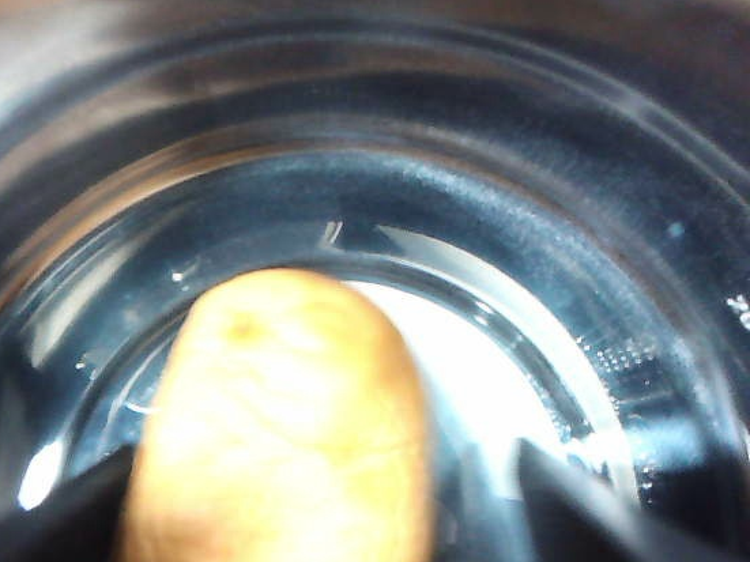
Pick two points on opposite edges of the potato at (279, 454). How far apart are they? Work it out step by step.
Actual span ≈ 4.6 cm
Edge pixels: (138, 454), (426, 454)
Span in the image = 426 - 138 = 288 px
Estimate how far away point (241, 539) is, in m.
0.087
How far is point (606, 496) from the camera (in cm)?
9.8
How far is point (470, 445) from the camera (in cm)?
14.0
